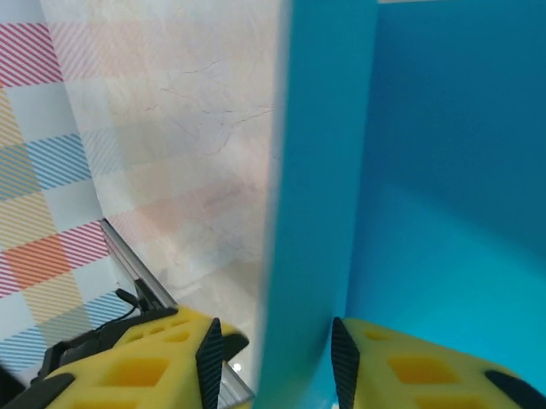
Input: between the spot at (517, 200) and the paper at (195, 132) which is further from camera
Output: the paper at (195, 132)
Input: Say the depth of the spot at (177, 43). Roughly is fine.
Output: 210 mm
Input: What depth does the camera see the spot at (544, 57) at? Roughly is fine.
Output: 78 mm
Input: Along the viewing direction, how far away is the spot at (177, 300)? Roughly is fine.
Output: 403 mm
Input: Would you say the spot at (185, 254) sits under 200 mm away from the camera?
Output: no
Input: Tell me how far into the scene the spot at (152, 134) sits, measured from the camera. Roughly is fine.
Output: 293 mm
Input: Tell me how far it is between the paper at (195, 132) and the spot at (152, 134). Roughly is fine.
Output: 83 mm
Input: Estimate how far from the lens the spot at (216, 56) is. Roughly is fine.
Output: 182 mm
